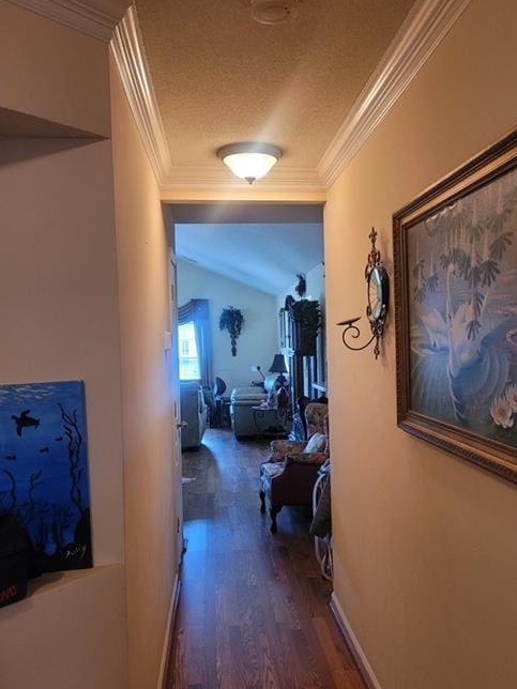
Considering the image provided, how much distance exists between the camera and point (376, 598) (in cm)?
208

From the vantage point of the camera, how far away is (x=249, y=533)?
159 inches

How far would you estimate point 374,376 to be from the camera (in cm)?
205

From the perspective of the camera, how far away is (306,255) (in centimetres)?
543

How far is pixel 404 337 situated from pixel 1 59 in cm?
132

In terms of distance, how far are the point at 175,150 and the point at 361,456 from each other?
5.41ft

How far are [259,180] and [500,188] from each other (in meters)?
1.84

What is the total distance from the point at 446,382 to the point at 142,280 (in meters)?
1.16

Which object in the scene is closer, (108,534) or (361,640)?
(108,534)

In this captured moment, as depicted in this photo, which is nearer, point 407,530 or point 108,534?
point 108,534

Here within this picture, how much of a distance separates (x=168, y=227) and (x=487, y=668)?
8.55ft

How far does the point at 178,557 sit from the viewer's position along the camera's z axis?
3.29 meters

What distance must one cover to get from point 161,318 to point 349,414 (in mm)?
1068

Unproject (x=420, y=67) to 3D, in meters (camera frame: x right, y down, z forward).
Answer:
(0.48, -0.82, 1.51)

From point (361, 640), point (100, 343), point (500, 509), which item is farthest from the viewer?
point (361, 640)

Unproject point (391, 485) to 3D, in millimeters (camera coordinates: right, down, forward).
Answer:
(490, 519, 1858)

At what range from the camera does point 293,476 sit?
4003 millimetres

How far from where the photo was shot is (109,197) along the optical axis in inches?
53.9

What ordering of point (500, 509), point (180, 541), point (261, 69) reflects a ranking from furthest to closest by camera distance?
point (180, 541)
point (261, 69)
point (500, 509)

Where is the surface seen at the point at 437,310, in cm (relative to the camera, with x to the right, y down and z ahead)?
(50, -9, 141)

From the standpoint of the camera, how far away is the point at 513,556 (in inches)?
42.9

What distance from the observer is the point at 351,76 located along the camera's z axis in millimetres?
1726
